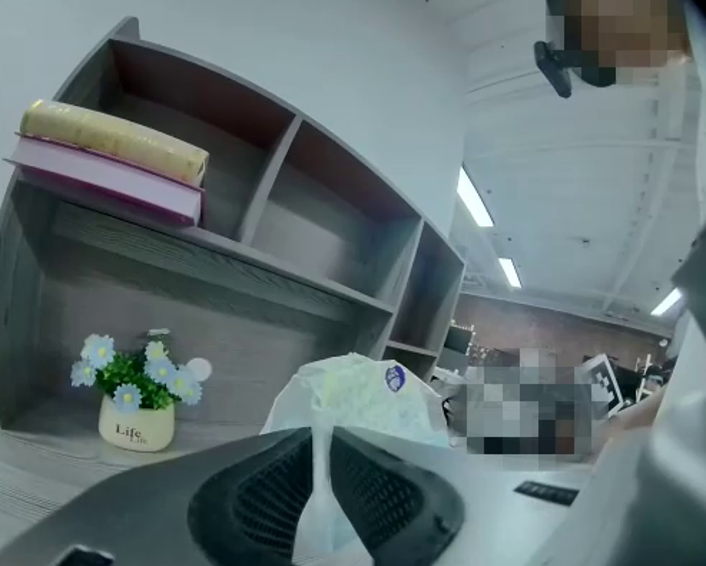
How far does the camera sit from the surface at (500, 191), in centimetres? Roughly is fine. 227 centimetres, roughly.
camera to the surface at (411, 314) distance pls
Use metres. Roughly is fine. Close to 0.69 metres.
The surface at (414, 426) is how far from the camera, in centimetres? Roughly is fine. Somewhere near 13 centimetres.
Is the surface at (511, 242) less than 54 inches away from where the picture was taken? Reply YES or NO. NO
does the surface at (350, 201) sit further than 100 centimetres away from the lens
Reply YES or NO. NO
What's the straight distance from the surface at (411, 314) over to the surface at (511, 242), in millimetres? Straight line: 3401 millimetres.
